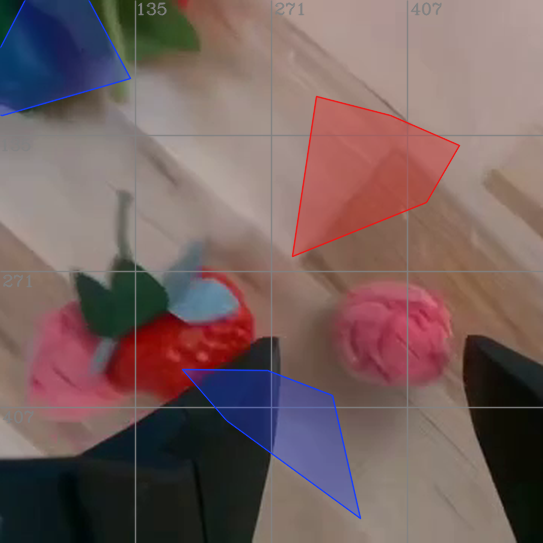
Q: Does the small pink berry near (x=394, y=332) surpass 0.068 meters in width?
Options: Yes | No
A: No
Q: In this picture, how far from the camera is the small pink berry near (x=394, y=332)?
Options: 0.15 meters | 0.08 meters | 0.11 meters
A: 0.11 meters
